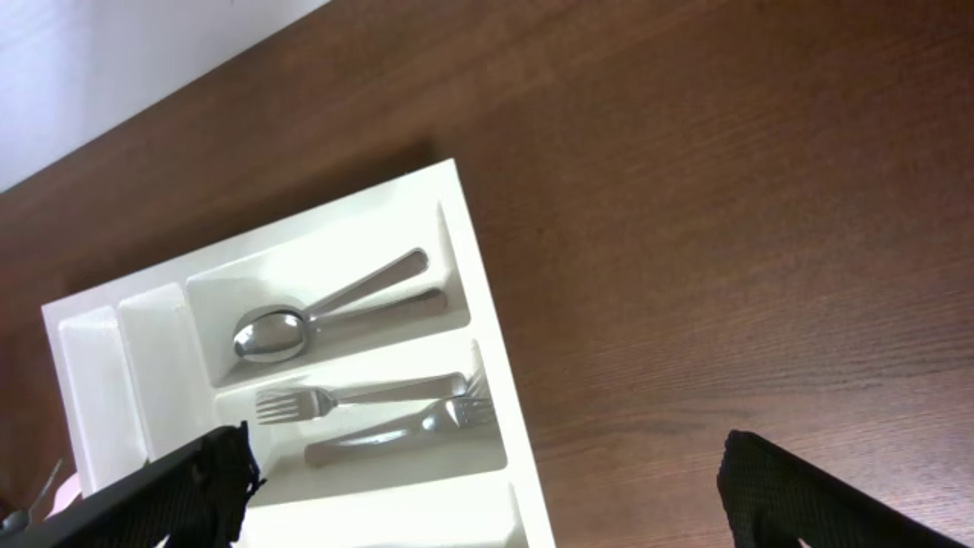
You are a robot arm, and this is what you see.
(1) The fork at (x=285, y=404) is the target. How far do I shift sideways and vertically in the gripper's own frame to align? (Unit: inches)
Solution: left by 6.9 inches and down by 8.4 inches
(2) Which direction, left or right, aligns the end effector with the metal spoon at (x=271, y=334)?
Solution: left
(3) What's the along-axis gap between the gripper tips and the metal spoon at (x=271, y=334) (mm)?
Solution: roughly 290 millimeters
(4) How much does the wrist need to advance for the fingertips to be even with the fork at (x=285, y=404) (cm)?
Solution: roughly 27.3 centimeters
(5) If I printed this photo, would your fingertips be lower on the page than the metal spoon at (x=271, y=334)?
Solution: yes
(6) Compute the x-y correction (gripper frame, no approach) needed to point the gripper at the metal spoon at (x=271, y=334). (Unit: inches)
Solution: left by 7.2 inches and down by 6.0 inches
